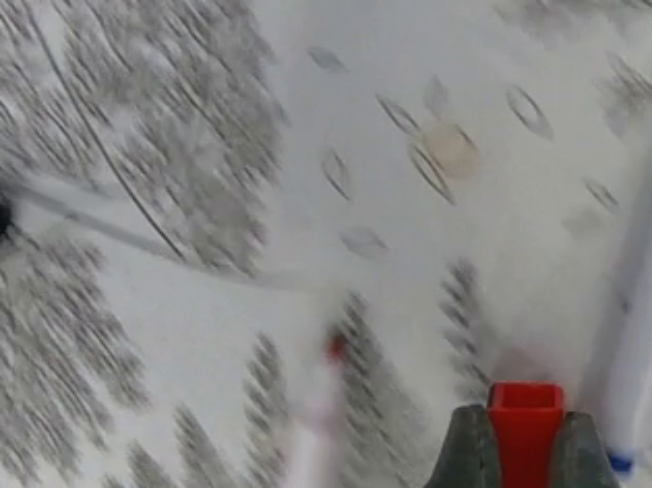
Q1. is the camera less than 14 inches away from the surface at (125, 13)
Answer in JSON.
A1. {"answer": true}

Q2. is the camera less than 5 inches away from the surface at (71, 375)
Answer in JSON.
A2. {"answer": false}

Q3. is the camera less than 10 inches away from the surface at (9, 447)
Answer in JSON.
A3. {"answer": true}

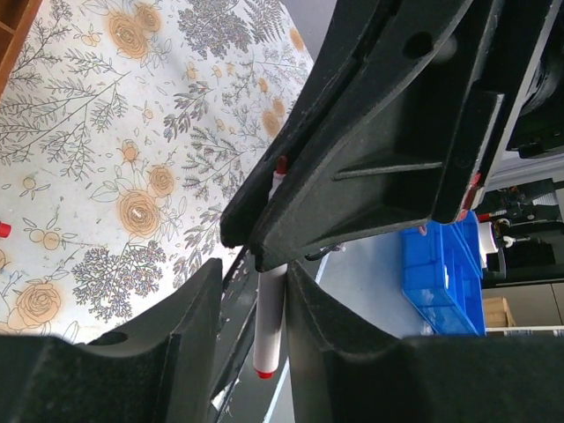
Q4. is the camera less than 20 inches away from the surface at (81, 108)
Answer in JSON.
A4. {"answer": true}

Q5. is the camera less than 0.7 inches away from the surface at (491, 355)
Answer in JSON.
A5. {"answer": false}

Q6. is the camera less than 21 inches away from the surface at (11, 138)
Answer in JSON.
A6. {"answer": true}

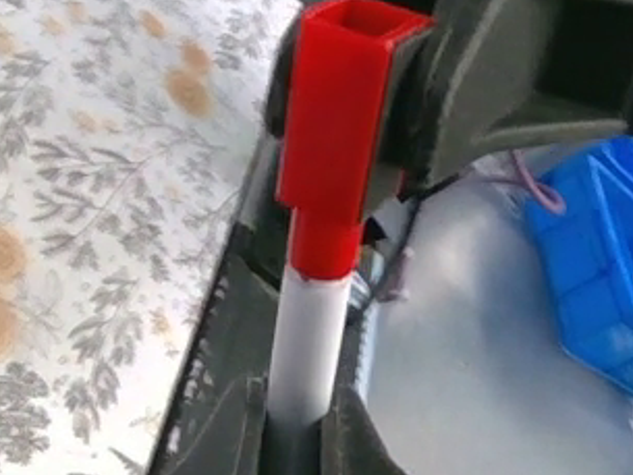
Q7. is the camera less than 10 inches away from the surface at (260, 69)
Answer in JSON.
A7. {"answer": false}

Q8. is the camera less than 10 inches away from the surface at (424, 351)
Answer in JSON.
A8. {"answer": false}

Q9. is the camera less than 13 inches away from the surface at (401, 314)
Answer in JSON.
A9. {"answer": false}

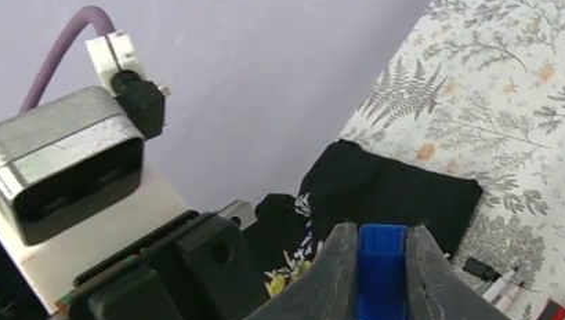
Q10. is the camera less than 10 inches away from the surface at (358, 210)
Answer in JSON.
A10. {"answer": false}

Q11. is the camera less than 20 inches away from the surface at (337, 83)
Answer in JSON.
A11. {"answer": false}

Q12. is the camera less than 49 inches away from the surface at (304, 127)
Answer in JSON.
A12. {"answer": true}

